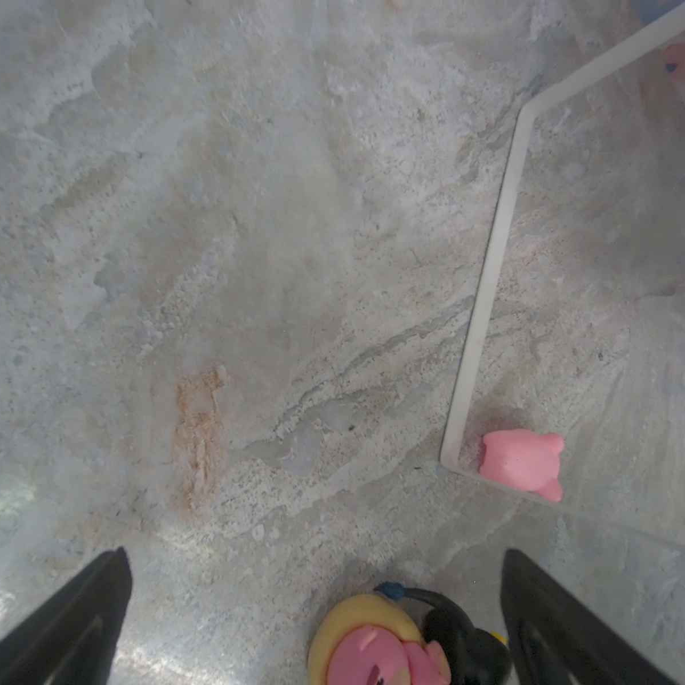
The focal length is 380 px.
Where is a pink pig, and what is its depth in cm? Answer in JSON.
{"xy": [520, 464], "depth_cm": 19.7}
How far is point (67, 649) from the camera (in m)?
0.071
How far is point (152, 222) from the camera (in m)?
0.146
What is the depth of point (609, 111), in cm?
26.9
